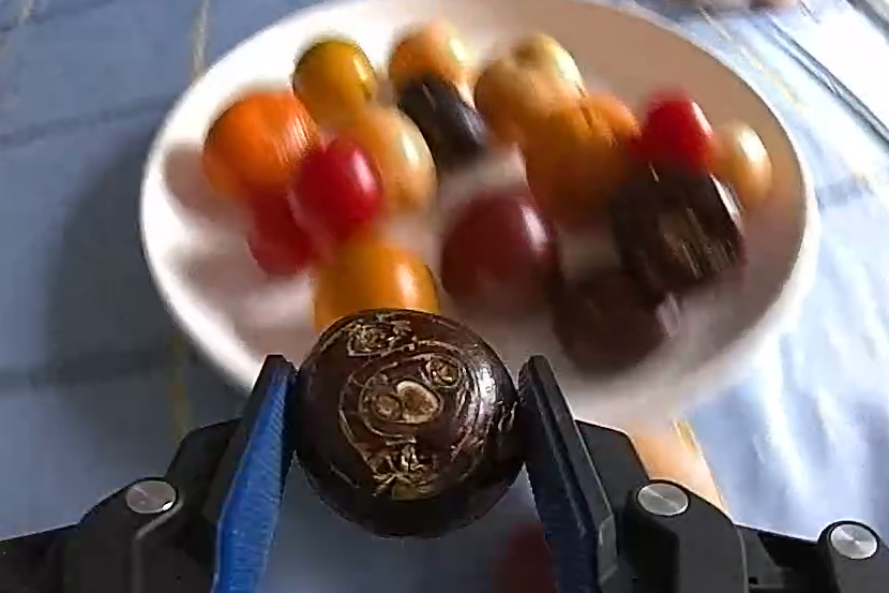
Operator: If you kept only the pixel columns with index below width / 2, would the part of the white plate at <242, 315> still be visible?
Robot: Yes
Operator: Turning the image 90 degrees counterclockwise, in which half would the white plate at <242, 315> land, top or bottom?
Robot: Bottom
